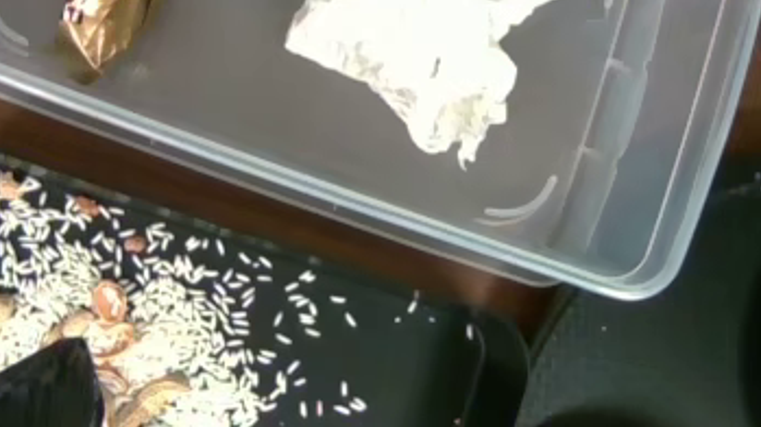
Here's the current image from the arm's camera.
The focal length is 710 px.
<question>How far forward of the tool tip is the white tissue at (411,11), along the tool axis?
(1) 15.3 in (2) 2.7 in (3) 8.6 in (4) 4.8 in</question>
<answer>(3)</answer>
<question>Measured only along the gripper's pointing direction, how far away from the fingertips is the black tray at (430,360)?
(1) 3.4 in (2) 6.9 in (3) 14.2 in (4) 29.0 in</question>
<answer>(2)</answer>
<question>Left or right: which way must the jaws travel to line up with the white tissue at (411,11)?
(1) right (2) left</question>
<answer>(2)</answer>
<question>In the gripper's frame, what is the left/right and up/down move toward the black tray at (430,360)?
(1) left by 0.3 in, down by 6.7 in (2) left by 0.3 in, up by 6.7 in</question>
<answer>(1)</answer>
